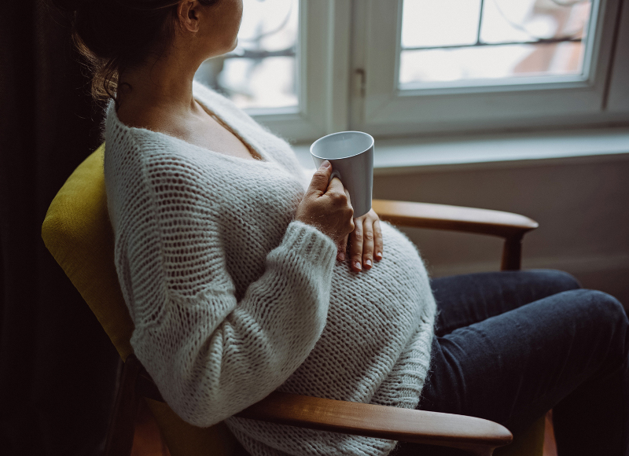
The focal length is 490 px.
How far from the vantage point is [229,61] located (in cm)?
148

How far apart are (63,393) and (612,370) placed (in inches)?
45.3

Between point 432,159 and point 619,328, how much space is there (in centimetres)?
68

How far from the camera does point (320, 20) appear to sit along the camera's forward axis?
1.40 metres

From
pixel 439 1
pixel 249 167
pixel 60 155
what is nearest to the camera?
pixel 249 167

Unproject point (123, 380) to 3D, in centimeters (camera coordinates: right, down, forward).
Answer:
(-29, 23, 75)

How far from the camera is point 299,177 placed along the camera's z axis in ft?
3.33

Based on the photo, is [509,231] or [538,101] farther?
[538,101]

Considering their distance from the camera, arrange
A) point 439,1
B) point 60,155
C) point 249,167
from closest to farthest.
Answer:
1. point 249,167
2. point 60,155
3. point 439,1

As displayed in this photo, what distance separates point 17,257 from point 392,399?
2.66ft

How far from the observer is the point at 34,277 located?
1.06 metres

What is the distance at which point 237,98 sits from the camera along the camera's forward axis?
1.54 metres

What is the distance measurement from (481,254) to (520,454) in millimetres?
820

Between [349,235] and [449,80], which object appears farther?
[449,80]

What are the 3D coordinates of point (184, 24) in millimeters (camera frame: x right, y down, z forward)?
(-204, -319, 769)

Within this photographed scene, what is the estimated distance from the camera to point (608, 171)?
1520mm

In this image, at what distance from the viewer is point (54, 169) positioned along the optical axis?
3.28 ft

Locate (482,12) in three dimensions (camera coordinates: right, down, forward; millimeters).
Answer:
(504, -646, 1473)

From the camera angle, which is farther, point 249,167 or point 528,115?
point 528,115

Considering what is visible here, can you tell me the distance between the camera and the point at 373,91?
149cm

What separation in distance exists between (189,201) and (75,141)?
491mm

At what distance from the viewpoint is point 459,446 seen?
0.68 metres

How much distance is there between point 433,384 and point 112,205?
62cm
